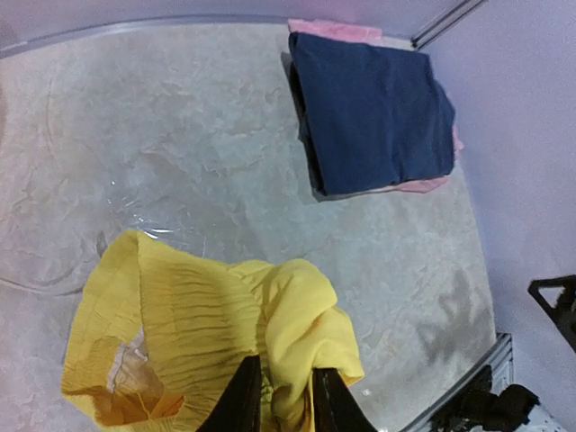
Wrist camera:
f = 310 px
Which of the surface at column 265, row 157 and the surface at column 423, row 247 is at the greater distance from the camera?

the surface at column 423, row 247

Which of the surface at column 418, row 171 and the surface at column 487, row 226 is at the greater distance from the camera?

the surface at column 487, row 226

